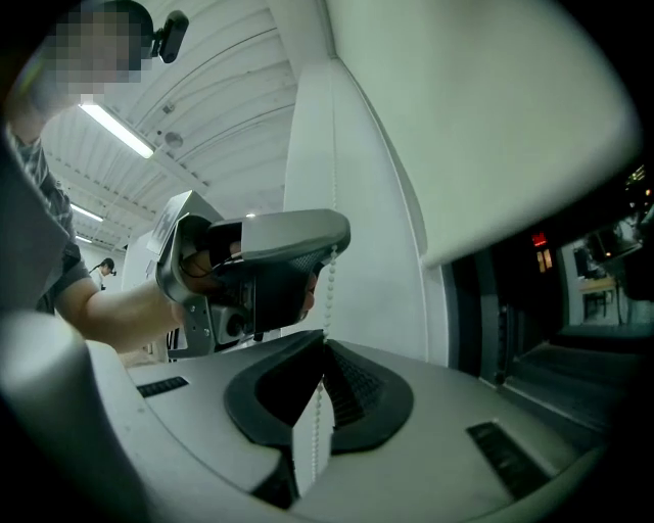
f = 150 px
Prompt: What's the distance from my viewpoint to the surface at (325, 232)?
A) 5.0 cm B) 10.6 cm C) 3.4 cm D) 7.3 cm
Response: B

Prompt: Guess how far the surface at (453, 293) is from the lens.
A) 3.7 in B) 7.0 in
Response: B

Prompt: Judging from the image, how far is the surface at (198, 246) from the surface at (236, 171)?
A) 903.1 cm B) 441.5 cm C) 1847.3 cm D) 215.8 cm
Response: D

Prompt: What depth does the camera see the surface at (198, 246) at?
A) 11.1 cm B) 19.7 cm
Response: A

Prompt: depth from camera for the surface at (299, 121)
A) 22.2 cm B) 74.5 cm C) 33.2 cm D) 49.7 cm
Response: C

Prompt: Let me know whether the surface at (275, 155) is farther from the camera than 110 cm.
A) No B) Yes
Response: B

